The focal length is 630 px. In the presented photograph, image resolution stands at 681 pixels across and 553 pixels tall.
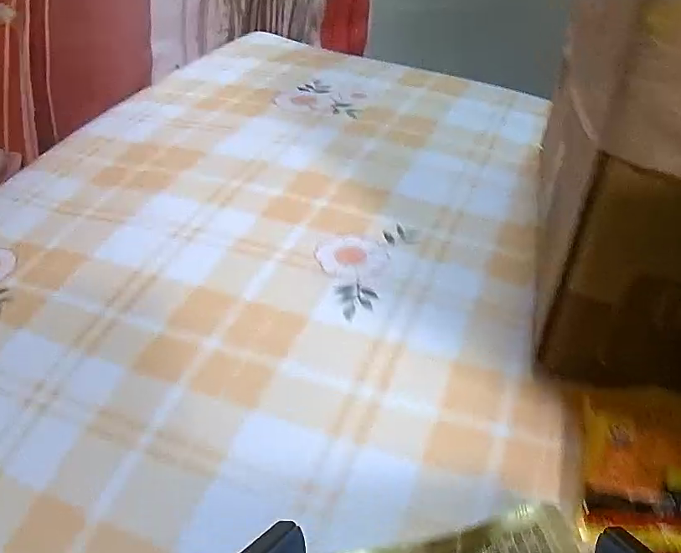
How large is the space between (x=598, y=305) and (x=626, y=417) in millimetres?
38

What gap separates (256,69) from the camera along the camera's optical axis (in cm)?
45.2

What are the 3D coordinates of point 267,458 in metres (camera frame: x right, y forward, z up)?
(-0.023, 0.183, -0.054)

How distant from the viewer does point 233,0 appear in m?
0.545

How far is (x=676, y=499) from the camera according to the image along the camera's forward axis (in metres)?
0.155

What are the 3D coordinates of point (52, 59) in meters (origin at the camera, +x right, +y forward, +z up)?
(-0.198, 0.376, 0.153)

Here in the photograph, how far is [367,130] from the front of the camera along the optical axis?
365 mm

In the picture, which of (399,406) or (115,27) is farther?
(115,27)

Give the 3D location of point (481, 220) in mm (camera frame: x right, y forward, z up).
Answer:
(66, 295, 28)

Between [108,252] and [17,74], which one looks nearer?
[108,252]

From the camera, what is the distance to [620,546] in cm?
10.9

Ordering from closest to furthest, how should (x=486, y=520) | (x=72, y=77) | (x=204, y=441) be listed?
(x=486, y=520)
(x=204, y=441)
(x=72, y=77)

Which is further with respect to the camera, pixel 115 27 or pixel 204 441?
pixel 115 27

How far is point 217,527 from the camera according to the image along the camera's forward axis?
0.163m

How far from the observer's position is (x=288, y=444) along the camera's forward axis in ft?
0.617

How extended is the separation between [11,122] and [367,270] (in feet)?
0.886

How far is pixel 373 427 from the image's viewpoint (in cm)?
19.4

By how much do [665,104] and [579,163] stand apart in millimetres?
46

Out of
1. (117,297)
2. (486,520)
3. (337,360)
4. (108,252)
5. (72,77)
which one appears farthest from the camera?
(72,77)

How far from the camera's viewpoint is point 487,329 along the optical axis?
23.2 centimetres

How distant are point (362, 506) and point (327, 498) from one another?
1.1 cm

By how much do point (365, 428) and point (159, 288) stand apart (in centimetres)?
10.5

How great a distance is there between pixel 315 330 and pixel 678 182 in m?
0.134
